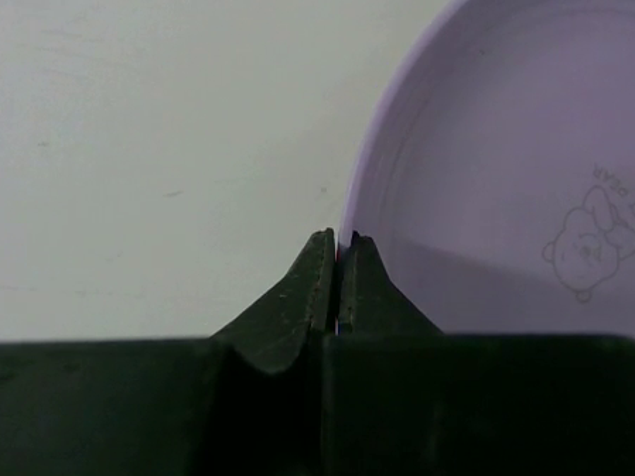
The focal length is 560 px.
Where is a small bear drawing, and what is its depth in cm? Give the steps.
Location: (594, 240)
Edge pixels: (558, 276), (619, 215)
Span in the image = √((619 - 558)² + (276 - 215)²) = 86 px
Real span ≈ 2.8 cm
Distance = focal length · real span / span in the image = 560 · 2.8 / 86 = 18.2 cm
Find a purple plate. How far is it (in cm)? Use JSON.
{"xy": [590, 153], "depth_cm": 16.9}
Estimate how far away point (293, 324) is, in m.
0.086
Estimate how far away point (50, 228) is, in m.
0.272
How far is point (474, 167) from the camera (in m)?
0.160
